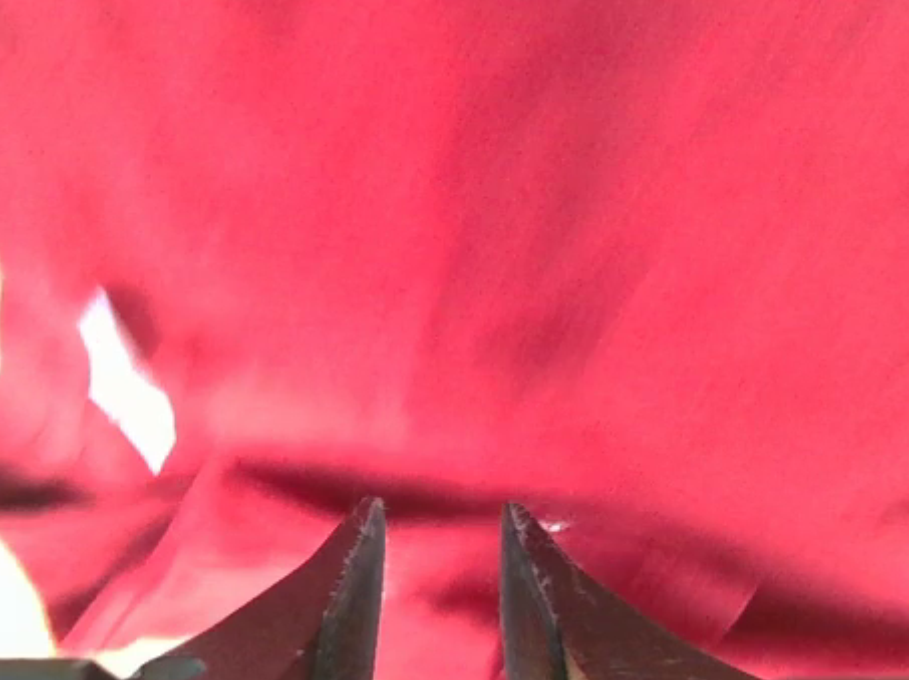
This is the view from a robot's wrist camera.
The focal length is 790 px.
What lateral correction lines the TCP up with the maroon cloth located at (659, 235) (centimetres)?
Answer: Right 3.4 cm.
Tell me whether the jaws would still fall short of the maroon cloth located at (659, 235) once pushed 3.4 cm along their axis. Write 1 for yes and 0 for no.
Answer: 0
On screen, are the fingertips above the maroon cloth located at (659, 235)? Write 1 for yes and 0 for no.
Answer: 0.
